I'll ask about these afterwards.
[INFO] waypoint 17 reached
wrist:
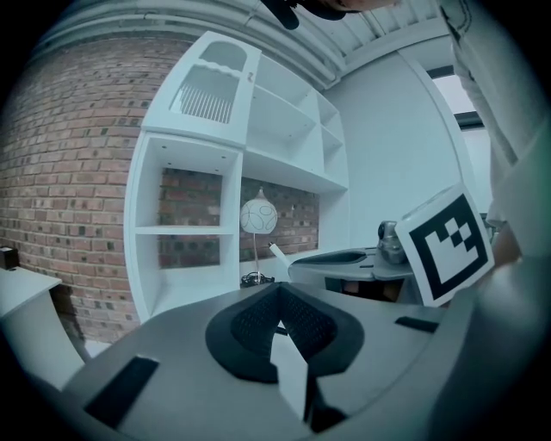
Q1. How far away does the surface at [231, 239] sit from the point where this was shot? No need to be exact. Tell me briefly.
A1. The depth of the surface at [231, 239] is 38 centimeters.

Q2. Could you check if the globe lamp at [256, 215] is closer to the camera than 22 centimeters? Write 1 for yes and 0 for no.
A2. 0

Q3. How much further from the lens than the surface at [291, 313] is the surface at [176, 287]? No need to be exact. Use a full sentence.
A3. Subtracting the depth of the surface at [291, 313] from that of the surface at [176, 287] gives 31 centimeters.

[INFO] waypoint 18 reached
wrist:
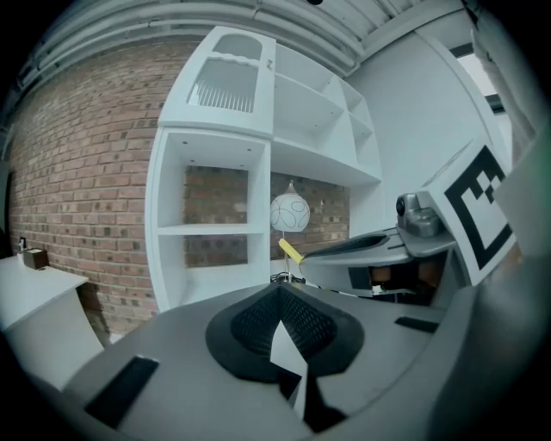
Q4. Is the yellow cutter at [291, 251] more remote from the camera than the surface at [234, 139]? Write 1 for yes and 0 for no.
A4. 0

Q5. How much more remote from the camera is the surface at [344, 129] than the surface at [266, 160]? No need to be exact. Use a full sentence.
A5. Relative to the camera, the surface at [344, 129] is deeper than the surface at [266, 160] by 19 centimeters.

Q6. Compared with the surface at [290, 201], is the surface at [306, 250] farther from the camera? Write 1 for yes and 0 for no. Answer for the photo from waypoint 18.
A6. 1

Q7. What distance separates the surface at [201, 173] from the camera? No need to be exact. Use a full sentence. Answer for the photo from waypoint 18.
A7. The distance from the camera to the surface at [201, 173] is 52 centimeters.

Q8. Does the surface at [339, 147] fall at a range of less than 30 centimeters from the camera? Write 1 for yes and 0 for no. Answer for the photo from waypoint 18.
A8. 0

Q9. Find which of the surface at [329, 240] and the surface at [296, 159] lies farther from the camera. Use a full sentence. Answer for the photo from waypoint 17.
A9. For the surface at [329, 240] versus the surface at [296, 159], the deeper object is the surface at [329, 240].

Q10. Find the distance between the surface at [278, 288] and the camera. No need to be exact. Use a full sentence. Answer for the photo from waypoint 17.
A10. From the lens, the surface at [278, 288] is about 10 centimeters away.

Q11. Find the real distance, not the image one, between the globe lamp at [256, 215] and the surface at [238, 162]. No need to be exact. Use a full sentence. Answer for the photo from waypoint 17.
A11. Between the globe lamp at [256, 215] and the surface at [238, 162], the distance is 17 centimeters.

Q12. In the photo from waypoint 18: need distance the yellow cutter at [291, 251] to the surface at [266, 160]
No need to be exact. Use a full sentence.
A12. The Euclidean distance from the yellow cutter at [291, 251] to the surface at [266, 160] measures 27 centimeters.

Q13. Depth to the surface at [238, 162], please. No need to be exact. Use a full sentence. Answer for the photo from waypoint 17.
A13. Looking through the camera, the surface at [238, 162] is about 37 centimeters away.

